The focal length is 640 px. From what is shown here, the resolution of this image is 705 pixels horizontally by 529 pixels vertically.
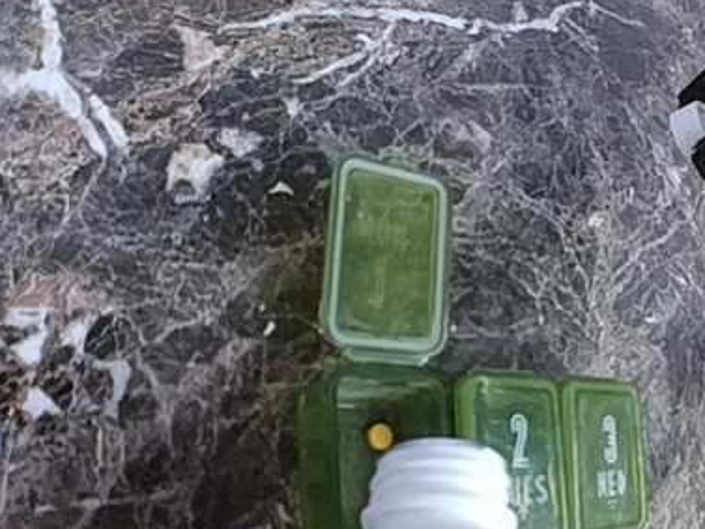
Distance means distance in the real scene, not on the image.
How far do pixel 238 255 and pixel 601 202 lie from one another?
0.445 ft

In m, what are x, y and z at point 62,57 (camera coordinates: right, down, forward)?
(-0.071, -0.050, 0.140)

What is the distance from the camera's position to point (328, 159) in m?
0.17

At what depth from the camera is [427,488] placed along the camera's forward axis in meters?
0.09

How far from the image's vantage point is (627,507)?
14.0 cm

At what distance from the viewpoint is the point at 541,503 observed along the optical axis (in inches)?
5.02

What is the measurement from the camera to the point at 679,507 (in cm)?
18.2

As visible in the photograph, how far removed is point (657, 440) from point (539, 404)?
0.08 metres

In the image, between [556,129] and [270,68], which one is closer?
[270,68]

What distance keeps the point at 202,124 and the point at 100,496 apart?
0.09 m

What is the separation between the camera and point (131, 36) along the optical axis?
15.0 centimetres

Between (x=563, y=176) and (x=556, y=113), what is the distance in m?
0.03

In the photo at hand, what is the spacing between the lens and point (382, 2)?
7.81 inches

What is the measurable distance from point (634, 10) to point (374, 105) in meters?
0.20

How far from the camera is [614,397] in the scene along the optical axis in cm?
14.9

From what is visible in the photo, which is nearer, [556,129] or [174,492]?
[174,492]

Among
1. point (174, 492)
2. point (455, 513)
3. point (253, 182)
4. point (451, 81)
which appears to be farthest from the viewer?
point (451, 81)

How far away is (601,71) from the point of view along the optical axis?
0.817ft

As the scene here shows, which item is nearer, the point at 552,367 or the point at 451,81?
the point at 552,367

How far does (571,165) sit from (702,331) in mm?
84

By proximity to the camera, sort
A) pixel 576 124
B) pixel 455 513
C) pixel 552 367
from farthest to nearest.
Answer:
pixel 576 124, pixel 552 367, pixel 455 513

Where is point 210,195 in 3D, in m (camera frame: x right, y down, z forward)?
(-0.033, -0.016, 0.146)

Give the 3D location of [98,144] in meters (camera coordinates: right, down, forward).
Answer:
(-0.058, -0.027, 0.137)
